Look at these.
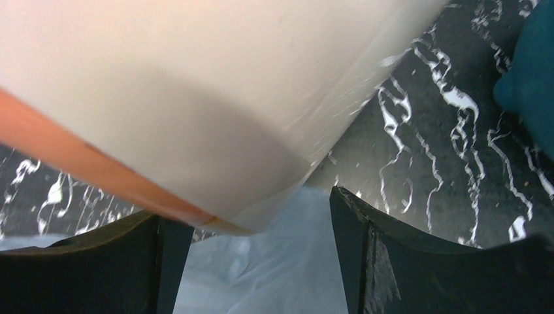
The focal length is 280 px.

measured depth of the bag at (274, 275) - 0.223 m
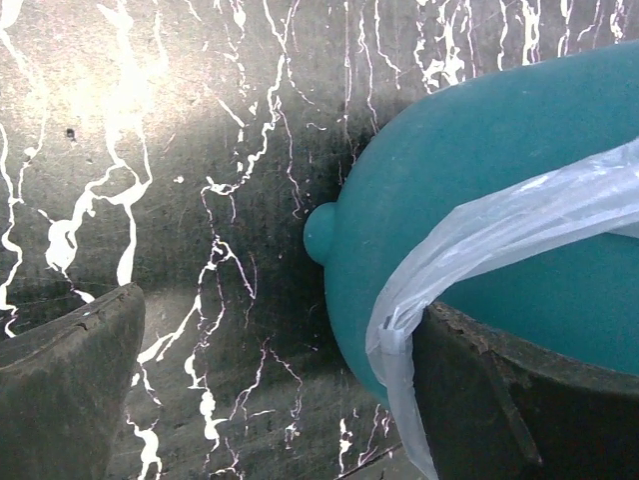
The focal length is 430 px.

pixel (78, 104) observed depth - 0.163 m
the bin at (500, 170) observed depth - 0.152 m
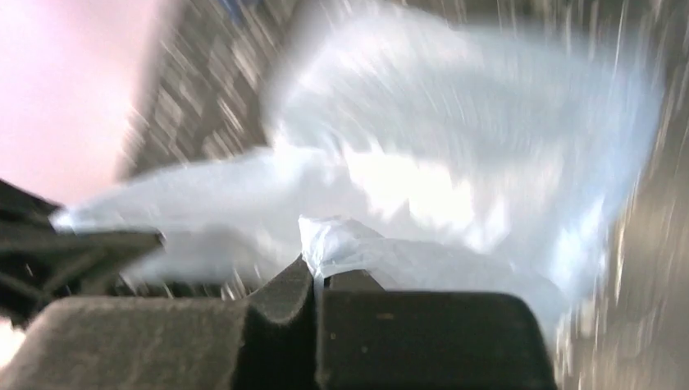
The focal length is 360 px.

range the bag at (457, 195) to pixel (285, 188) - 0.216 m
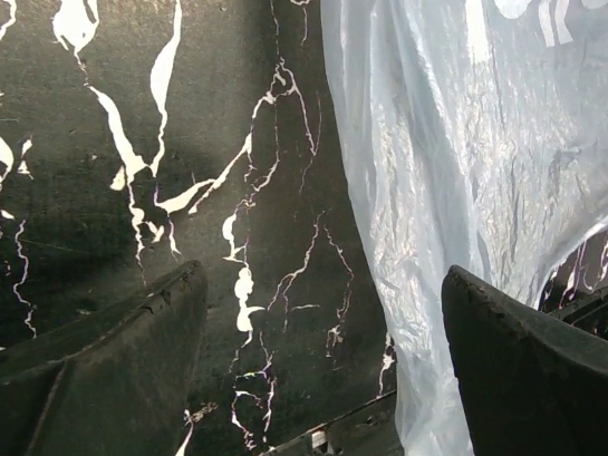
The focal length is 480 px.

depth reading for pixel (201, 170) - 0.172 m
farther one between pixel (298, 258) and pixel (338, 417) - pixel (338, 417)
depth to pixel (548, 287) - 0.389 m
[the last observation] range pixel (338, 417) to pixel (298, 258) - 0.105 m
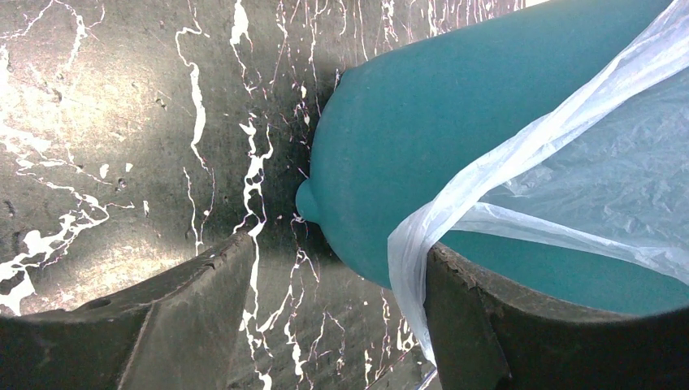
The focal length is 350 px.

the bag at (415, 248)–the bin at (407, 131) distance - 0.089 m
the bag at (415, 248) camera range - 0.131 m
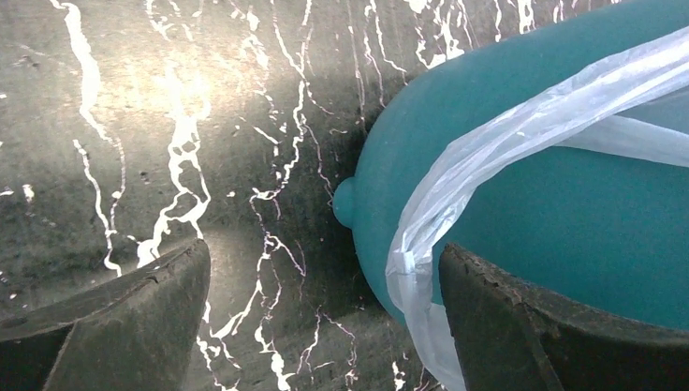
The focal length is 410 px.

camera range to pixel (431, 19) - 0.312 m
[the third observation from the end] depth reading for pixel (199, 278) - 0.142 m
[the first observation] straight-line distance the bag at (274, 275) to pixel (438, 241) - 0.167 m
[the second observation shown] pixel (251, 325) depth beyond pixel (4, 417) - 0.163 m
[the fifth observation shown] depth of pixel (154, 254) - 0.202 m
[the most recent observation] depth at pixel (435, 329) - 0.143 m
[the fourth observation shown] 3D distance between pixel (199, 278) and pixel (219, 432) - 0.101 m
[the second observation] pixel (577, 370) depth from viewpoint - 0.083 m
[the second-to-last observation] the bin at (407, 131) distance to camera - 0.199 m
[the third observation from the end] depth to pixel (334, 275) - 0.229 m
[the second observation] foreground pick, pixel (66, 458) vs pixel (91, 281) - pixel (66, 458)
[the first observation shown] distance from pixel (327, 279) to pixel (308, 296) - 0.019 m
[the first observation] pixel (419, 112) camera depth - 0.243 m
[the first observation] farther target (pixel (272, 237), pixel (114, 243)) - pixel (272, 237)
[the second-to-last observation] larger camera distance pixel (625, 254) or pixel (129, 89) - pixel (129, 89)
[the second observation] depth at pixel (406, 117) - 0.213 m
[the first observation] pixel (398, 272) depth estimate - 0.070 m
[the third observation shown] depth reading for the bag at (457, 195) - 0.354 m
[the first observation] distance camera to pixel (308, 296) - 0.217 m
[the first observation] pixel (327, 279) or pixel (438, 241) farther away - pixel (327, 279)
